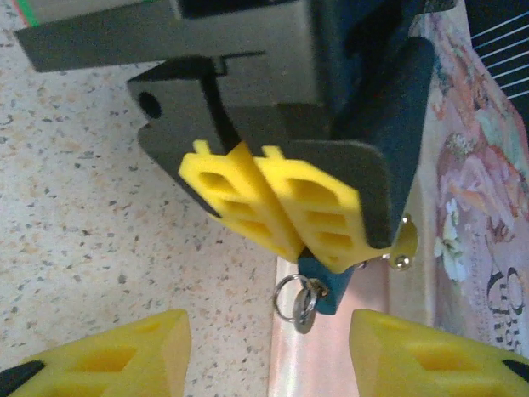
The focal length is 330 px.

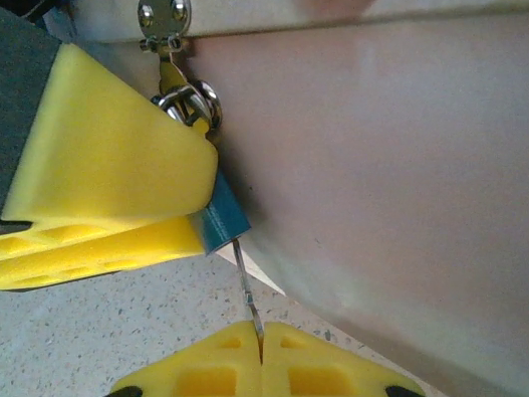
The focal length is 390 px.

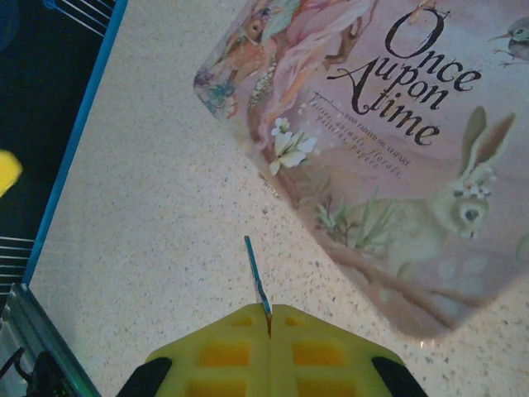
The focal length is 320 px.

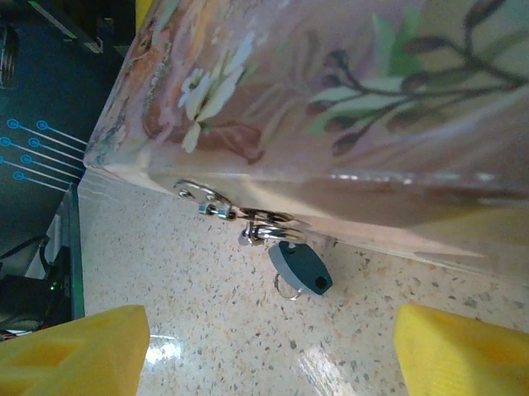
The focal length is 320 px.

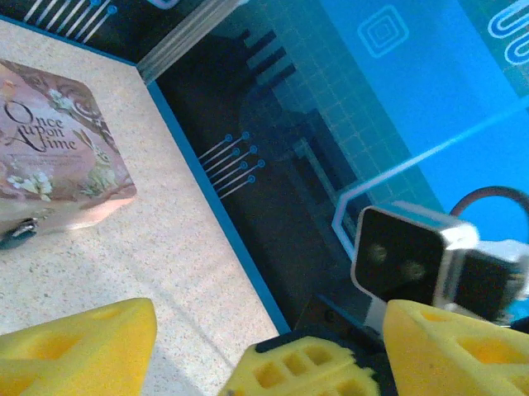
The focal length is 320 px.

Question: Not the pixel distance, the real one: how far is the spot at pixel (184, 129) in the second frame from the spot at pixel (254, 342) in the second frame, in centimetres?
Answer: Somewhere around 4.7 cm.

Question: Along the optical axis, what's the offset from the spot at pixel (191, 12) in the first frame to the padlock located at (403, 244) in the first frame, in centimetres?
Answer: Roughly 7.9 cm.

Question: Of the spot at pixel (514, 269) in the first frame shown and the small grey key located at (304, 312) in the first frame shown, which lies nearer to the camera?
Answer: The small grey key located at (304, 312) in the first frame shown sits closer.

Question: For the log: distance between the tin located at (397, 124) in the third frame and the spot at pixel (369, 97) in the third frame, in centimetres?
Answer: 2.3 cm

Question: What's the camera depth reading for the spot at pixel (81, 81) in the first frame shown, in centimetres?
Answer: 13.4 cm or so.

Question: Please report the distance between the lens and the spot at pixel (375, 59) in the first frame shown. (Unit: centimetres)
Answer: It's about 6.4 cm away.

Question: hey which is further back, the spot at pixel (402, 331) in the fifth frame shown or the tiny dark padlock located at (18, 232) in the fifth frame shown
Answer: The tiny dark padlock located at (18, 232) in the fifth frame shown lies farther out.

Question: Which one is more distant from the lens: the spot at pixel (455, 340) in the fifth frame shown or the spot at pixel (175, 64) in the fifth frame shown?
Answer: The spot at pixel (175, 64) in the fifth frame shown is further away.

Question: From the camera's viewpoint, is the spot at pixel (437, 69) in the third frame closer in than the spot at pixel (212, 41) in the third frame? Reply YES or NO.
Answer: YES

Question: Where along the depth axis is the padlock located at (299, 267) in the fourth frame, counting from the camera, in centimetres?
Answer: Roughly 12.7 cm from the viewpoint.

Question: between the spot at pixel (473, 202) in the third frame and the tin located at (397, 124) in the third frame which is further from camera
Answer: The tin located at (397, 124) in the third frame is deeper.

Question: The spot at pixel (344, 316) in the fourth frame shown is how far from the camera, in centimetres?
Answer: The spot at pixel (344, 316) in the fourth frame shown sits about 12.8 cm away.

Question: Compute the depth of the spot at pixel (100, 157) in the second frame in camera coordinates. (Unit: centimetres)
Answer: Roughly 7.1 cm.

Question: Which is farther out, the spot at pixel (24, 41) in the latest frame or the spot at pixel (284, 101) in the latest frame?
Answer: The spot at pixel (284, 101) in the latest frame, I'd say.

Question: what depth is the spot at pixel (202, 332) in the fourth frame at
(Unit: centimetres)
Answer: Estimated at 18.8 cm.

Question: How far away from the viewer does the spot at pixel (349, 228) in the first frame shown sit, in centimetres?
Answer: 7.6 cm or so.

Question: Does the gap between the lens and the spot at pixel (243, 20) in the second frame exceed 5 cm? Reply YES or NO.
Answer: YES

